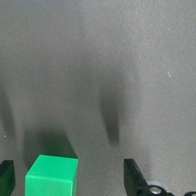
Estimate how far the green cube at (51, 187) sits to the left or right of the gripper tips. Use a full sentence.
Seen from the wrist camera, the green cube at (51, 187) is offset from the fingertips by 0.012 meters left.
